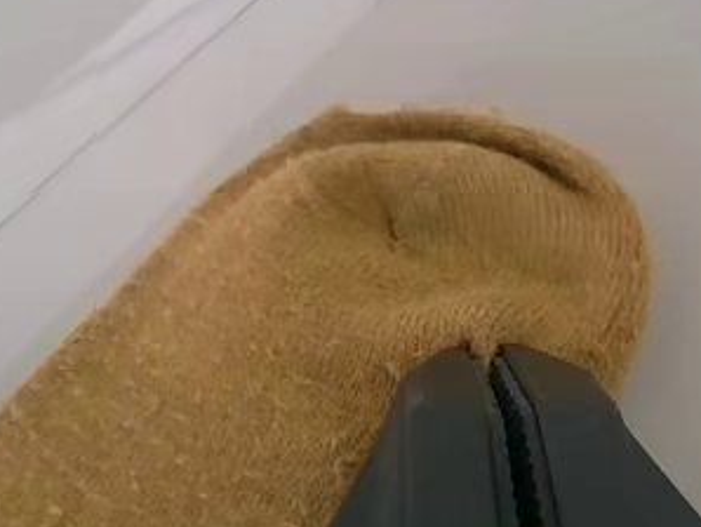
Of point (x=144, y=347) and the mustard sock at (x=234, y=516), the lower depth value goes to the mustard sock at (x=234, y=516).
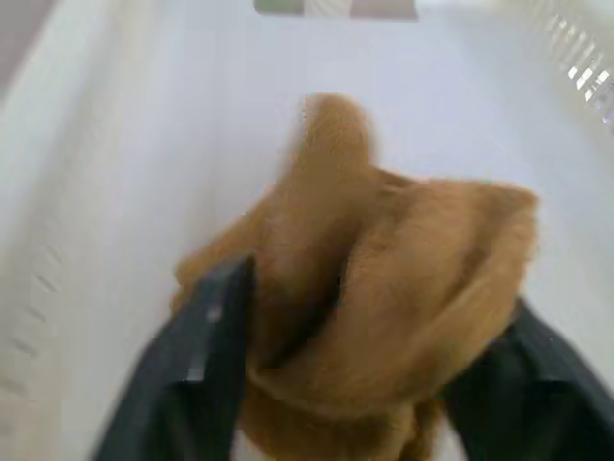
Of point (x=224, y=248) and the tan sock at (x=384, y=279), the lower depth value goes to the tan sock at (x=384, y=279).
